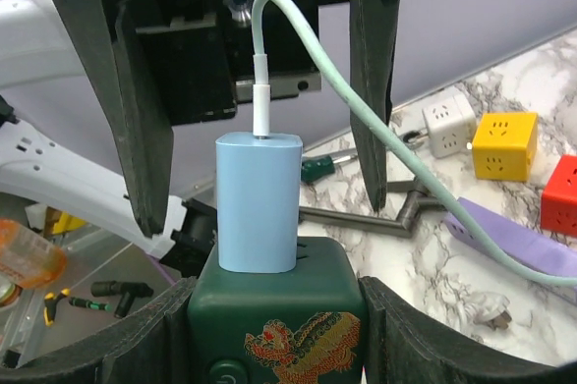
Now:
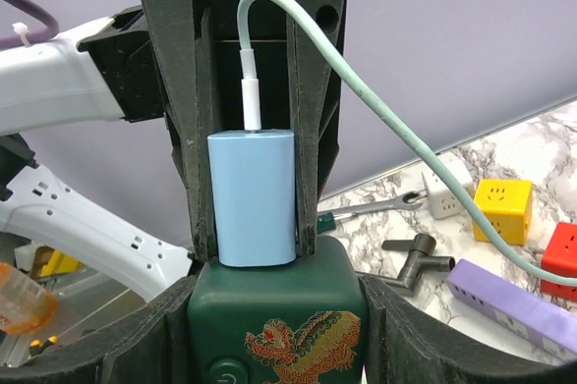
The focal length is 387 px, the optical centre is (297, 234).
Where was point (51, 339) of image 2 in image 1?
[64, 292]
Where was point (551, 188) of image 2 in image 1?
[559, 120]
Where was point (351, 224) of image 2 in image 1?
[350, 167]
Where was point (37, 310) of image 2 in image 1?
[48, 265]
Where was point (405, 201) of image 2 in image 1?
[405, 141]
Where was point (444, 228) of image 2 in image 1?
[445, 167]
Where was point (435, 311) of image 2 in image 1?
[434, 252]
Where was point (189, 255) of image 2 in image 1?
[183, 204]
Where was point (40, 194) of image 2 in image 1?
[25, 150]
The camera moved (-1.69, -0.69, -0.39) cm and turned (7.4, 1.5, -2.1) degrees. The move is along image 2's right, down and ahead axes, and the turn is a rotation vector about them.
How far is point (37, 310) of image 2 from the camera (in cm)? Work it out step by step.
In image 1: (48, 265)
Lens distortion: small
Without the rotation = (48, 265) rotated by (-7.4, -1.5, 2.1) degrees = (27, 307)
Parallax in x = 27 − 37 = -10 px
Pixels from centre = 27 − 297 = -270 px
Depth = (focal length × move right − pixels from centre × move ahead) ÷ parallax = (387 × (-1.69) − (-270) × (-0.39)) ÷ (-10) = (-654.03 − 105.3) ÷ (-10) = -759.33 ÷ (-10) = 75.9 cm
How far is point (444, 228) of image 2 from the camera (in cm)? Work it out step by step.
In image 1: (445, 167)
Lens distortion: small
Without the rotation = (445, 167) rotated by (-7.4, -1.5, 2.1) degrees = (433, 223)
Parallax in x = 433 − 444 = -11 px
Pixels from centre = 433 − 297 = 136 px
Depth = (focal length × move right − pixels from centre × move ahead) ÷ parallax = (387 × (-1.69) − 136 × (-0.39)) ÷ (-11) = (-654.03 − (-53.04)) ÷ (-11) = -600.99 ÷ (-11) = 54.6 cm
